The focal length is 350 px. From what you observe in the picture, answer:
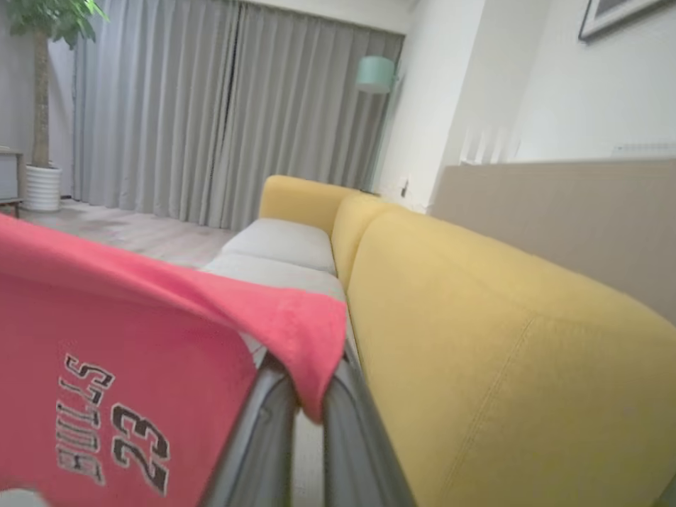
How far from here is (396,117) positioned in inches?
117.74

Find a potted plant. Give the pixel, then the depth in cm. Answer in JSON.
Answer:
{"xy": [41, 105], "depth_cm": 261.3}

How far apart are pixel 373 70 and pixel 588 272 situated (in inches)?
101.89

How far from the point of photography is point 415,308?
0.664m

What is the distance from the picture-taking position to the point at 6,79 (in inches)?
95.96

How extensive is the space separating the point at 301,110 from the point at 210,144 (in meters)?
0.938

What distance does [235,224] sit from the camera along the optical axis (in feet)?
11.707

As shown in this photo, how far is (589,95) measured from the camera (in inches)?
48.43

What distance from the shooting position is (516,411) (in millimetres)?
403

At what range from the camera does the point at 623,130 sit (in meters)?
1.069

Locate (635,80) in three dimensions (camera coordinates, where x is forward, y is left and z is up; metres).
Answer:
(1.059, -0.838, 0.487)

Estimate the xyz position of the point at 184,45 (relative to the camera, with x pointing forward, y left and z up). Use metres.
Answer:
(3.218, 1.417, 1.915)

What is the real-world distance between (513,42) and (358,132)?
6.604 feet

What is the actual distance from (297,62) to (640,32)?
9.222 ft

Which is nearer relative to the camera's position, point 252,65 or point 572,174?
point 572,174

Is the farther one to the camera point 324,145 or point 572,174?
point 324,145

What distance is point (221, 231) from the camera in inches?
135.29

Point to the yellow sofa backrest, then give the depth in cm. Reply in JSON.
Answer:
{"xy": [490, 338], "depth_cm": 44.1}

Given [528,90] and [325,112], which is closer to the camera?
[528,90]
